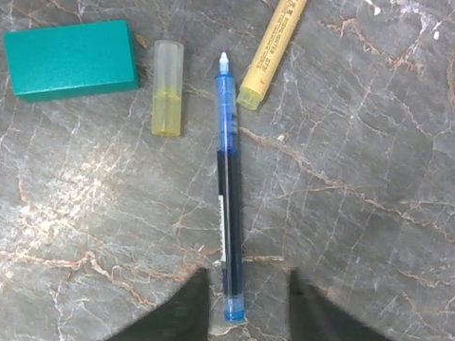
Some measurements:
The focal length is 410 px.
With y growing downward, would a filter keeping objects whose y is smaller than the y of the blue pen @ (229, 165) keep the teal rectangular block @ (72, 61)? Format: JSON Answer: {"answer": "yes"}
If a text caption were centered exactly between the teal rectangular block @ (72, 61) and the tan-yellow pen @ (265, 73), on which side of the caption would the teal rectangular block @ (72, 61) be: left or right? Format: JSON Answer: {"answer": "left"}
If the photo were rotated 90 degrees counterclockwise, would the blue pen @ (229, 165) appear below or above the teal rectangular block @ (72, 61)? Format: JSON Answer: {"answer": "above"}
